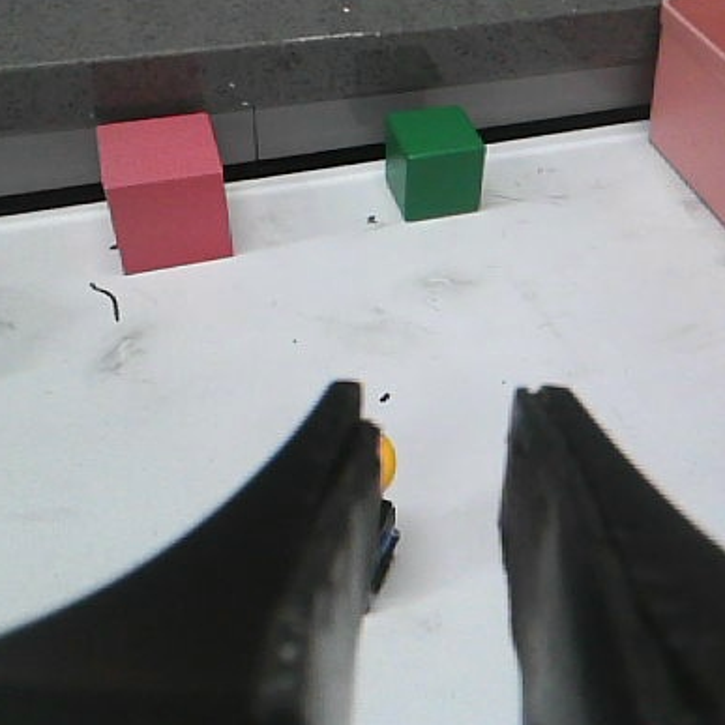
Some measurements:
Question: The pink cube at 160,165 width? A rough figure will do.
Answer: Somewhere near 6 centimetres.

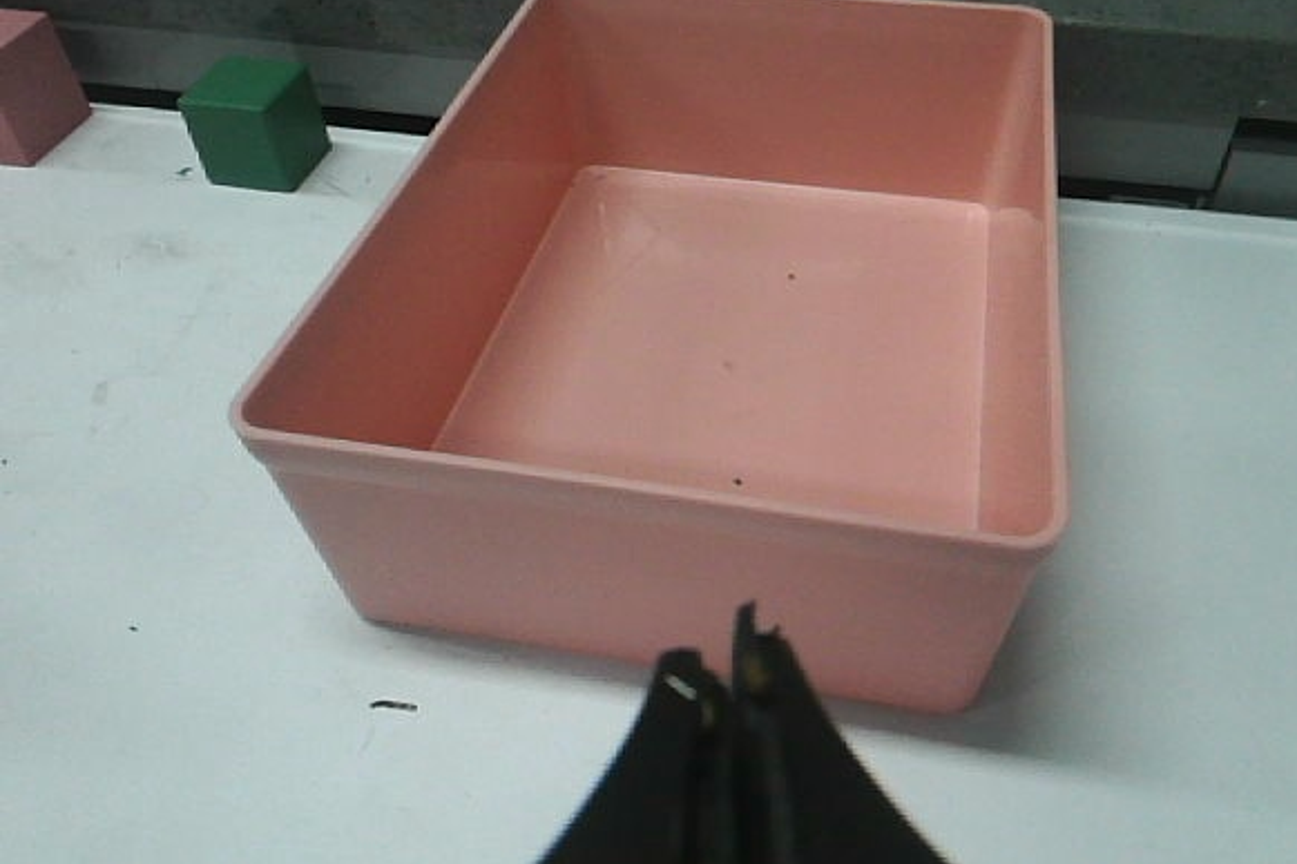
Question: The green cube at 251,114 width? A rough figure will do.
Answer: Somewhere near 6 centimetres.

